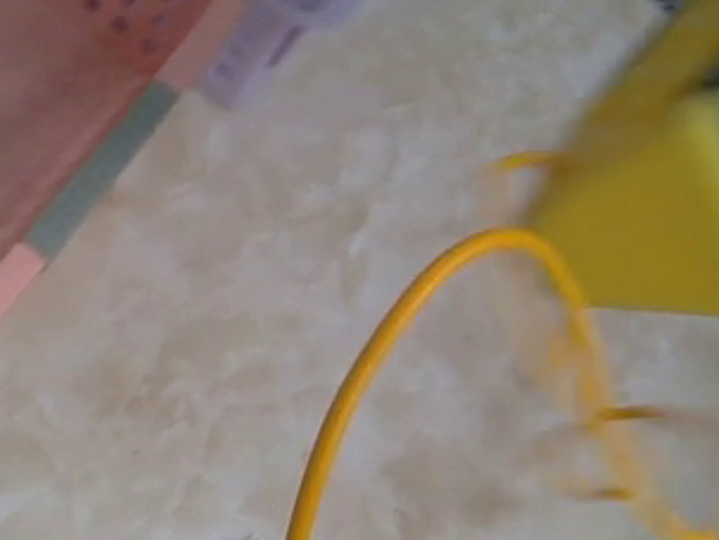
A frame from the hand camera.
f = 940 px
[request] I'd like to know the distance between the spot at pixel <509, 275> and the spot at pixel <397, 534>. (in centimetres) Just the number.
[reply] 14.7
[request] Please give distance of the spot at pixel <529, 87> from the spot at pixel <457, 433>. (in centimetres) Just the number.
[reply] 21.2
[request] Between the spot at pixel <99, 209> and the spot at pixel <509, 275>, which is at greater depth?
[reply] spot at pixel <509, 275>
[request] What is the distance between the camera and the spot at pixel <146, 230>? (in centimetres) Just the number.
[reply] 39.2
